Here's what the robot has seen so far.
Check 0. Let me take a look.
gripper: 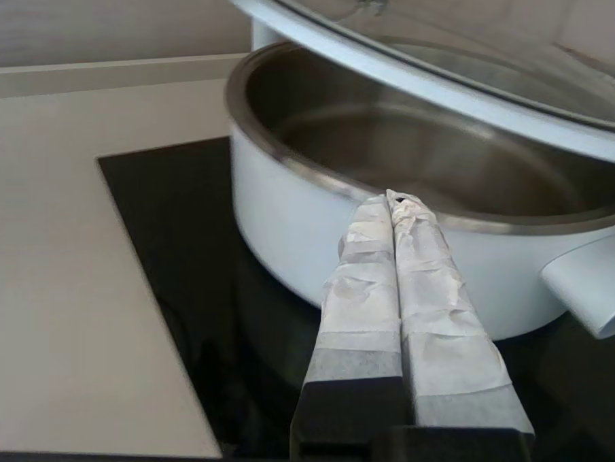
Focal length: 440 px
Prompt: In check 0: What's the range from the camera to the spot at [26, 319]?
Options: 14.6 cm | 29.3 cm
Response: 29.3 cm

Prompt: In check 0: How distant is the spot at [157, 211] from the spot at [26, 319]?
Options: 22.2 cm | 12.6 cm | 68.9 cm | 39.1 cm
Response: 12.6 cm

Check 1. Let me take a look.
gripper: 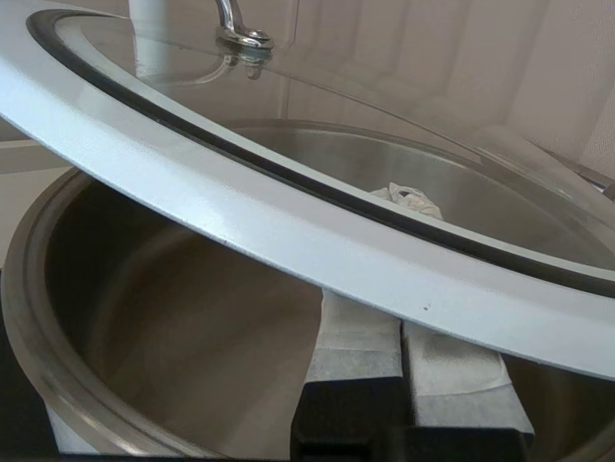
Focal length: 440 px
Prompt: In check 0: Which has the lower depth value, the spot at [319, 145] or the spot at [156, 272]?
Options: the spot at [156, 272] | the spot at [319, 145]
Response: the spot at [156, 272]

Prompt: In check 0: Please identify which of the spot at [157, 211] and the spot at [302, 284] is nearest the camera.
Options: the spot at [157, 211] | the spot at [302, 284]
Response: the spot at [302, 284]

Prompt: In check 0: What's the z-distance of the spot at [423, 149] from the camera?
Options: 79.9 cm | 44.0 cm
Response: 44.0 cm

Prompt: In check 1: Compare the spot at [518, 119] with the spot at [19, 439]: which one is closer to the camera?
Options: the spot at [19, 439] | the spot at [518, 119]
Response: the spot at [19, 439]

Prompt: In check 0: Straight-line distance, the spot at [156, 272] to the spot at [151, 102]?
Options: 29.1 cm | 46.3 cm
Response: 29.1 cm

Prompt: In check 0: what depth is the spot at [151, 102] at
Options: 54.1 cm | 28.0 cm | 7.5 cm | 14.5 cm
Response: 54.1 cm

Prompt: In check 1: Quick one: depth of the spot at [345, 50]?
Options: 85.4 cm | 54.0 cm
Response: 54.0 cm

